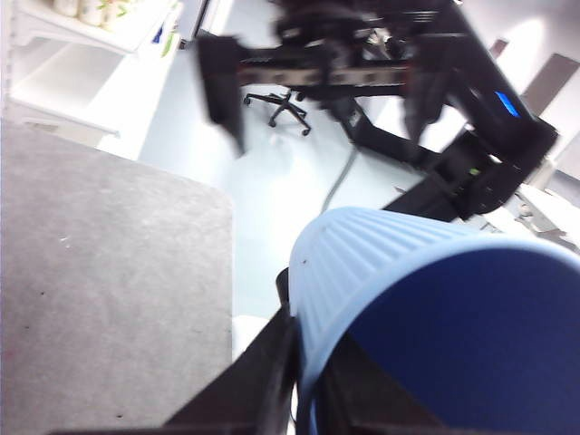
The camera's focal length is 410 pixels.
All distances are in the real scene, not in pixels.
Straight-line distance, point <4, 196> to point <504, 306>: 690 mm.
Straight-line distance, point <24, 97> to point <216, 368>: 1295 mm.
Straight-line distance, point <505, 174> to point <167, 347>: 446 mm.
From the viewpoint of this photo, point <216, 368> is 534 mm away.
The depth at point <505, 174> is 429 mm.
